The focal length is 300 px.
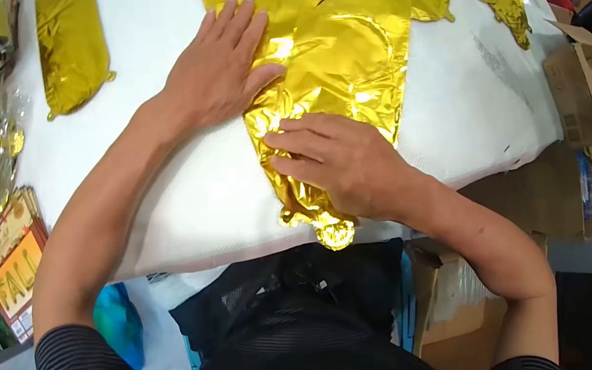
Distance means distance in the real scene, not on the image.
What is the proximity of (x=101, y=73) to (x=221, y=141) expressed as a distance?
7.68 inches

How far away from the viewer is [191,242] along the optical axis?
31.1 centimetres

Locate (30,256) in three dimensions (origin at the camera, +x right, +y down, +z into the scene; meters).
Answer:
(-0.362, 0.097, 0.280)

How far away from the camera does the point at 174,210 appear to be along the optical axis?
309 millimetres

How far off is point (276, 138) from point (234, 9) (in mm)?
179

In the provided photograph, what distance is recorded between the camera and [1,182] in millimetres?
277

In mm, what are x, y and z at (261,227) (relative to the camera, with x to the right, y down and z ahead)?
(-37, 46, 318)

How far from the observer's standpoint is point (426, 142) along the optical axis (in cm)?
33.0

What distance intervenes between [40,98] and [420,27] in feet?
1.793

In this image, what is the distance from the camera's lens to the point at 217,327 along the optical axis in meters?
0.458

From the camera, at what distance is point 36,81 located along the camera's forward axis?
30.3cm

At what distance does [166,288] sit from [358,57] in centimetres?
48.6

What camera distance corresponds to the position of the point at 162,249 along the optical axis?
12.11 inches

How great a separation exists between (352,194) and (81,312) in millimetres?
280

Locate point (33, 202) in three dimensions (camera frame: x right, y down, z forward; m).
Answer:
(-0.360, 0.020, 0.291)

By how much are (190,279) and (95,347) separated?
29.8 cm

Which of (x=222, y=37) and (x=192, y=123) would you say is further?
(x=222, y=37)

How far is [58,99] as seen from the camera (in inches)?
11.96

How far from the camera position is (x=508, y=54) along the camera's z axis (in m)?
0.351

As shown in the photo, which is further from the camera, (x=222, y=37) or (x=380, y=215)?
(x=222, y=37)
